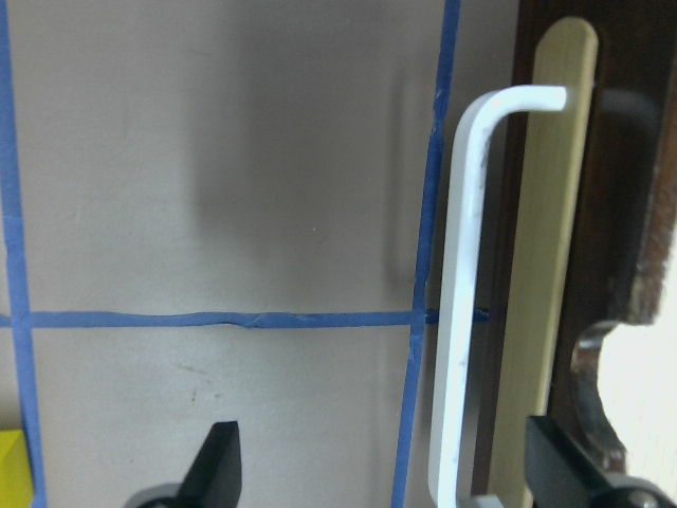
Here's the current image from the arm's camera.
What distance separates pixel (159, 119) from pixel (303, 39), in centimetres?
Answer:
9.2
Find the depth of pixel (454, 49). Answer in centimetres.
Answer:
29.7
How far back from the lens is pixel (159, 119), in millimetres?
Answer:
271
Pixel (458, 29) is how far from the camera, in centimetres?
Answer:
29.5
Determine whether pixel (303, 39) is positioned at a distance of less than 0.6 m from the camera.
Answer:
Yes.
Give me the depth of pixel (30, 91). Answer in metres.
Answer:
0.254
